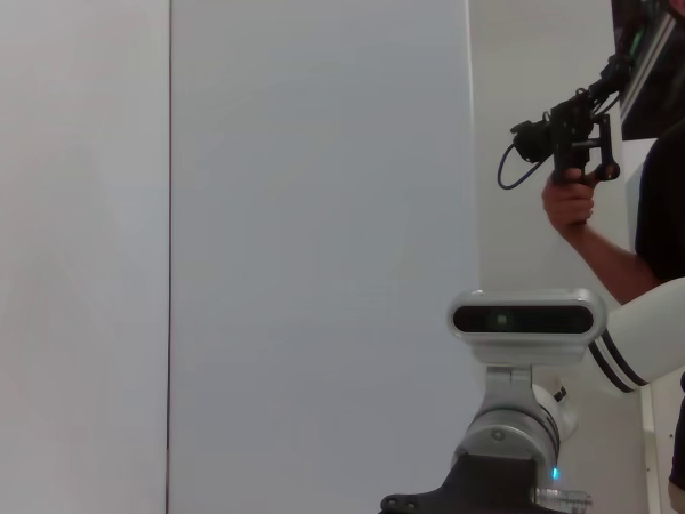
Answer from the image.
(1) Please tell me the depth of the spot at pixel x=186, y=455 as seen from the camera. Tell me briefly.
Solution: The spot at pixel x=186, y=455 sits about 32.5 in away.
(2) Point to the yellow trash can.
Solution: I can't see the yellow trash can here.
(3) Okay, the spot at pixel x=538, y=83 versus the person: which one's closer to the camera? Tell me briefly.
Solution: The person is nearer the lens.
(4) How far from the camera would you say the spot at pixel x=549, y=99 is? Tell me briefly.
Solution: I'd estimate 65.6 in.
